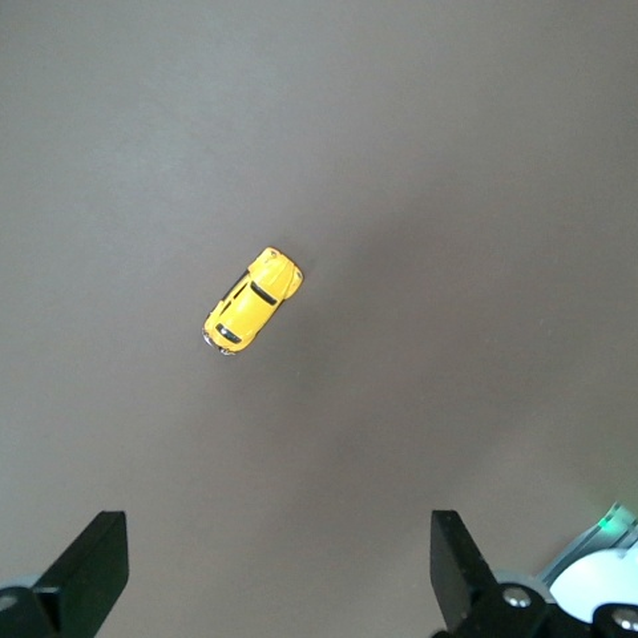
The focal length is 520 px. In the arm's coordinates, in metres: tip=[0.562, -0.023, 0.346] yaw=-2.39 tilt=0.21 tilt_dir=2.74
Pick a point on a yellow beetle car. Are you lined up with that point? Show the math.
Yellow beetle car: at (271, 279)
Where the gripper would land: (269, 294)
Offset right in the image ~ 0.003 m
Offset up in the image ~ 0.014 m
Image right, in the arm's axes = (cos(yaw), sin(yaw)) = (cos(-2.39), sin(-2.39)) = (-0.731, -0.683)
Image up, in the arm's axes = (-sin(yaw), cos(yaw)) = (0.683, -0.731)
Move = offset right * image right + offset up * image up = 0.003 * (-0.731, -0.683) + 0.014 * (0.683, -0.731) = (0.007, -0.012) m
New position = tip + move = (0.562, -0.023) + (0.007, -0.012) = (0.569, -0.035) m
Distance to move = sqrt(0.007**2 + (-0.012)**2) = 0.014 m
Lined up (within 0.02 m)? 0.014 < 0.02, so yes
